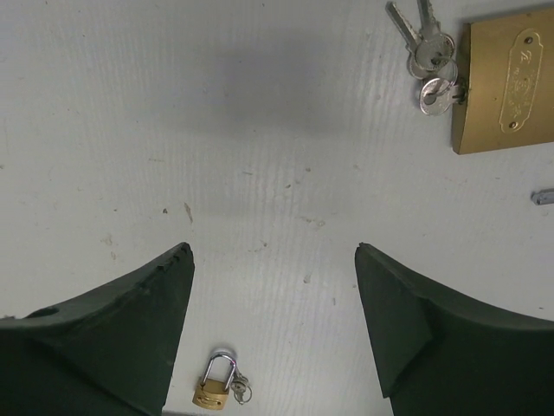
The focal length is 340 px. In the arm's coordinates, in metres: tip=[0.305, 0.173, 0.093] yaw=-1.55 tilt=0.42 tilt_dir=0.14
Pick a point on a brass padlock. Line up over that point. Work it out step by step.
Brass padlock: pixel (505, 52)
Going straight down, the gripper lands at: (282, 185)
Offset right in the picture ≈ 0.108 m
Offset up in the picture ≈ 0.080 m
Picture right, in the arm's axes = (cos(yaw), sin(yaw)) = (cos(-1.55), sin(-1.55)) = (0.021, -1.000)
Picture up, in the arm's axes = (-sin(yaw), cos(yaw)) = (1.000, 0.021)
Move = offset right · picture right + offset up · picture up = 0.108 · (0.021, -1.000) + 0.080 · (1.000, 0.021) = (0.082, -0.106) m
Goal = tip + move = (0.305, 0.173) + (0.082, -0.106) = (0.387, 0.067) m
Length of the move = √(0.082² + (-0.106)²) = 0.134 m
Lined up to begin with (within 0.02 m)? 0.134 ≥ 0.02, so no
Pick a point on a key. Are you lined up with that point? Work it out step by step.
Key: pixel (437, 97)
Going straight down, the gripper lands at: (282, 185)
Offset right in the picture ≈ 0.083 m
Offset up in the picture ≈ 0.057 m
Picture right, in the arm's axes = (cos(yaw), sin(yaw)) = (cos(-1.55), sin(-1.55)) = (0.021, -1.000)
Picture up, in the arm's axes = (-sin(yaw), cos(yaw)) = (1.000, 0.021)
Move = offset right · picture right + offset up · picture up = 0.083 · (0.021, -1.000) + 0.057 · (1.000, 0.021) = (0.059, -0.082) m
Goal = tip + move = (0.305, 0.173) + (0.059, -0.082) = (0.364, 0.091) m
Length of the move = √(0.059² + (-0.082)²) = 0.101 m
Lined up (within 0.02 m)? 0.101 ≥ 0.02, so no
